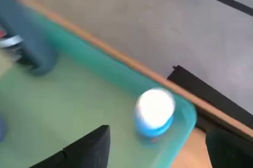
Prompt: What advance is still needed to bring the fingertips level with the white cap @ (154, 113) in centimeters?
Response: 4.6 centimeters

